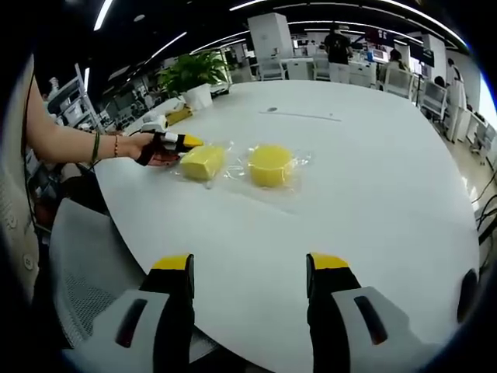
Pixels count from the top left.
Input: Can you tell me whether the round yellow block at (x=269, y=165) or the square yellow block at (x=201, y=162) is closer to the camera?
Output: round yellow block
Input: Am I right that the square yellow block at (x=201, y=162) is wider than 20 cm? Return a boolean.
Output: false
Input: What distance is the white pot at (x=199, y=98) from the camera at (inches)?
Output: 29.0
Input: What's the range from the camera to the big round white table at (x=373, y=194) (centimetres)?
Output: 22.1
